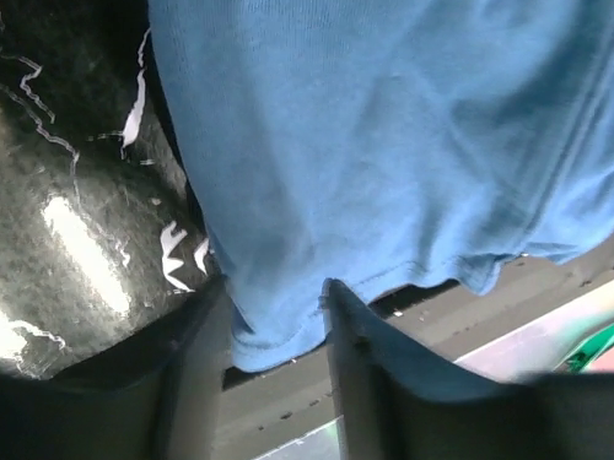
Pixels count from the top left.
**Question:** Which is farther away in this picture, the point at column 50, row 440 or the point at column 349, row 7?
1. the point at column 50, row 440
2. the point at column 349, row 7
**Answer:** 2

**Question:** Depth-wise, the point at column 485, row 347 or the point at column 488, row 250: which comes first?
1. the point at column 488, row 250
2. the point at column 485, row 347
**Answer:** 1

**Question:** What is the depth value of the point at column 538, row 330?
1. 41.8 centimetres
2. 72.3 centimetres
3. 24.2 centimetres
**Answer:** 1

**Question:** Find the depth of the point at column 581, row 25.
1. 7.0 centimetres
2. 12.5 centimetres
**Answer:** 2

